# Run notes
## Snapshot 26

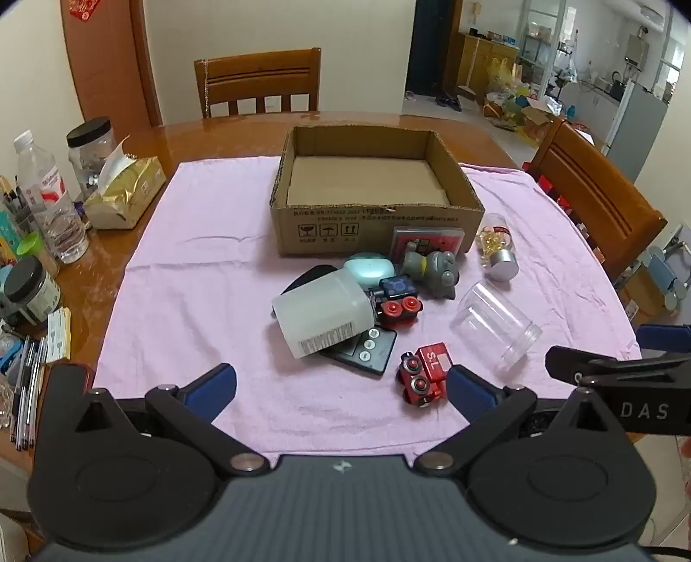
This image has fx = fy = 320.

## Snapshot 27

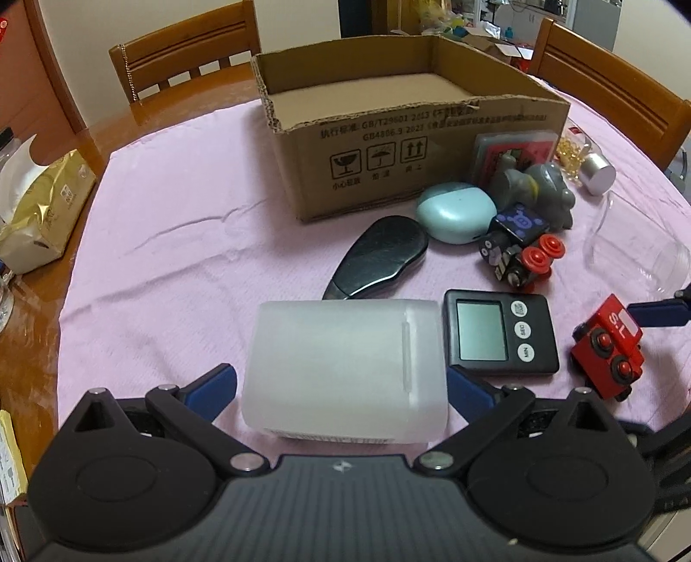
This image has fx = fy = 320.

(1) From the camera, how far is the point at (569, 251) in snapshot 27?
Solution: approximately 19.9 cm
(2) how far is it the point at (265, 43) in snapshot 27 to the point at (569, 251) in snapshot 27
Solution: approximately 208.4 cm
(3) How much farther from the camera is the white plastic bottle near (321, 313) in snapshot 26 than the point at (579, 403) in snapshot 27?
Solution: 21.1 cm
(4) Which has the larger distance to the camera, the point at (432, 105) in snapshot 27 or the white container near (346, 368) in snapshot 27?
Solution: the point at (432, 105) in snapshot 27
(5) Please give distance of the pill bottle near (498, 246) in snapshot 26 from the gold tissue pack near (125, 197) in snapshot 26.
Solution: approximately 53.1 cm
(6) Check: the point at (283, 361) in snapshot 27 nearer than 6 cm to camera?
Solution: no
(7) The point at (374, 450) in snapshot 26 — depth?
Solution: approximately 25.6 cm
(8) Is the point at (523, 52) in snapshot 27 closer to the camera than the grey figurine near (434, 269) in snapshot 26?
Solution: no
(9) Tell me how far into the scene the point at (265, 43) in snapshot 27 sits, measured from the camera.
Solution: approximately 150.7 cm
